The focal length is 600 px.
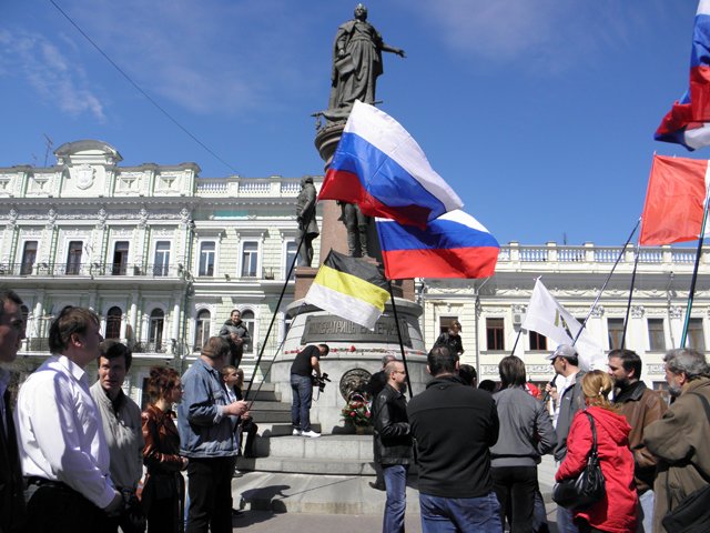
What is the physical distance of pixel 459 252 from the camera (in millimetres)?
6340

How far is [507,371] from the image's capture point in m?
5.05

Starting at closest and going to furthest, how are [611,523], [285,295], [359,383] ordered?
[611,523] → [359,383] → [285,295]

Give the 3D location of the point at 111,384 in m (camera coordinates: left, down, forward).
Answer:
(1.51, 0.73, 3.70)

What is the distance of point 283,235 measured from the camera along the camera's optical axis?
38062mm

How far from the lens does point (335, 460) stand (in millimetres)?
7816

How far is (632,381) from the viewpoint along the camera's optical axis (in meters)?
4.64

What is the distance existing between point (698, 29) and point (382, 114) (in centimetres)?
350

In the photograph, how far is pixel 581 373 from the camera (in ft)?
17.8

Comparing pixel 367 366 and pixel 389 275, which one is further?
pixel 367 366

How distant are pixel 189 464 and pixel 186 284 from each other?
34.3 metres

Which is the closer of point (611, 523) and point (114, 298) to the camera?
point (611, 523)

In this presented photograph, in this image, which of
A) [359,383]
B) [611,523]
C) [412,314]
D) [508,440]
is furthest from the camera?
[412,314]

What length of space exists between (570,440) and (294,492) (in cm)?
385

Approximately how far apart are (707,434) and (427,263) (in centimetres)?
309

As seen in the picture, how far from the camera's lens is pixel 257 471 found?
782 cm

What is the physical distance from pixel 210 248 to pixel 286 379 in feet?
96.4

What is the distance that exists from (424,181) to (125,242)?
36339 millimetres

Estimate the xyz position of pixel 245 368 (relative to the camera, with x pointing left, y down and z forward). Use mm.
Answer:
(6611, 6141, 36062)

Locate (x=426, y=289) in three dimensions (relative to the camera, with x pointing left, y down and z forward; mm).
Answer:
(-3920, 1246, 32656)

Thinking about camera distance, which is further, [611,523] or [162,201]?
[162,201]

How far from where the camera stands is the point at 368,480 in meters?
7.30

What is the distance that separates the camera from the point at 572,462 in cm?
385
